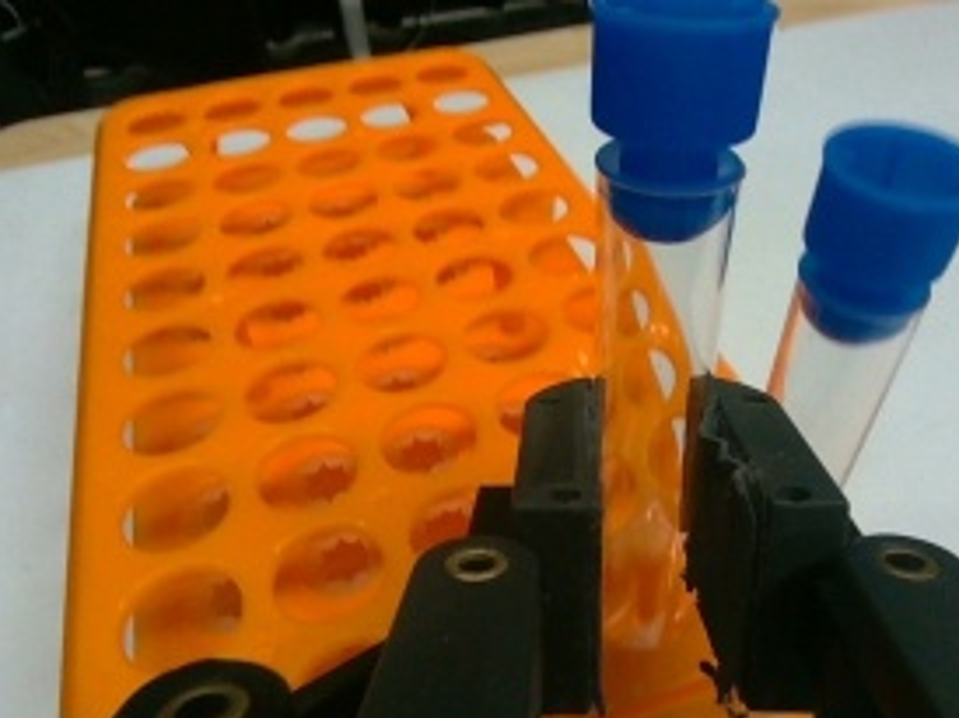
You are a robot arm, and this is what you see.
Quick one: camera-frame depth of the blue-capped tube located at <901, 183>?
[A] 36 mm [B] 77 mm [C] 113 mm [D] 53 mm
[B]
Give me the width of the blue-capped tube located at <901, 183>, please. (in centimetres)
1.4 cm
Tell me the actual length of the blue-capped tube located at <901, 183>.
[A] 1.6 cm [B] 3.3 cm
[B]
